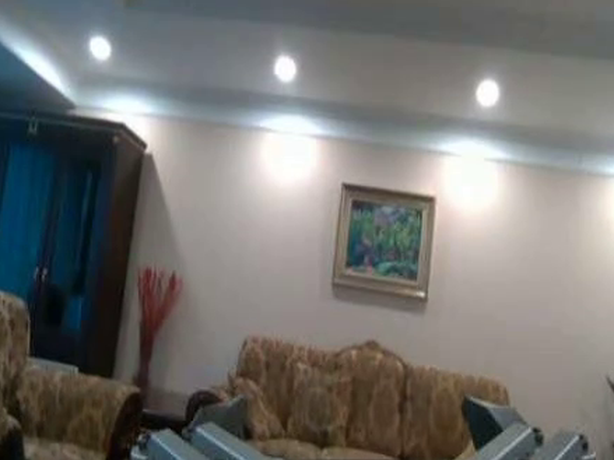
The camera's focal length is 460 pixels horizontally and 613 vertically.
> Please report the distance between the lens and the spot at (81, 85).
In camera coordinates, the spot at (81, 85) has a depth of 4.30 metres.
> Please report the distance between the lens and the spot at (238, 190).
In camera coordinates, the spot at (238, 190) has a depth of 3.99 metres.
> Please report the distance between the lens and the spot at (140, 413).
In camera coordinates, the spot at (140, 413) has a depth of 2.60 metres.
